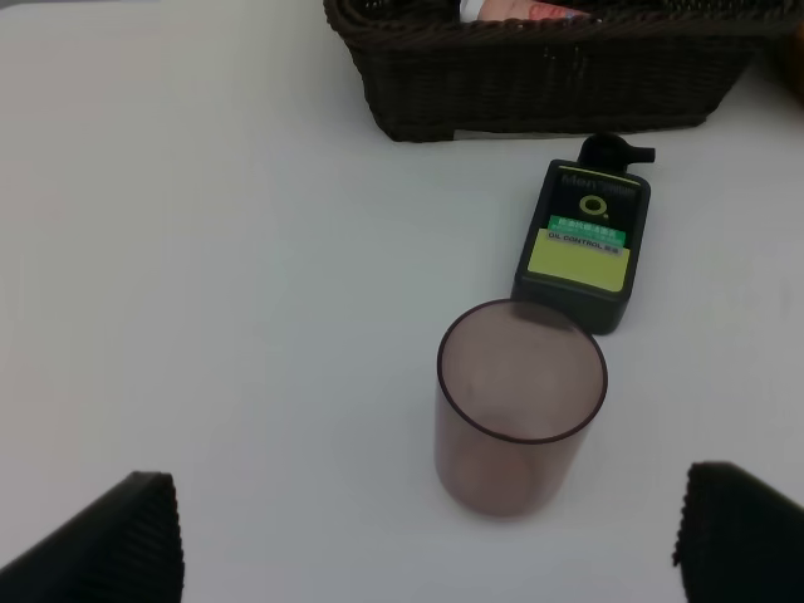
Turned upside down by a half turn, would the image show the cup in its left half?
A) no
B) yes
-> B
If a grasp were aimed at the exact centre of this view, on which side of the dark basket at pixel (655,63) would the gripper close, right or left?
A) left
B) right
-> A
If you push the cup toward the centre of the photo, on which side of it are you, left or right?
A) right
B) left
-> A
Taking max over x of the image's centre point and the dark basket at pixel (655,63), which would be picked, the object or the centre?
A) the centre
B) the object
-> B
